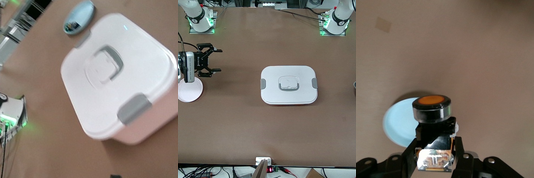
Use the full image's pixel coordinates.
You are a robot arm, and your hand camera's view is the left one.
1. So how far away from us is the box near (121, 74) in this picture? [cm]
46.3 centimeters
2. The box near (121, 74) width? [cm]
32.2 centimeters
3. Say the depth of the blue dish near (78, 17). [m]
1.019 meters
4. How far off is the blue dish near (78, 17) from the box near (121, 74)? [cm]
66.1 centimeters
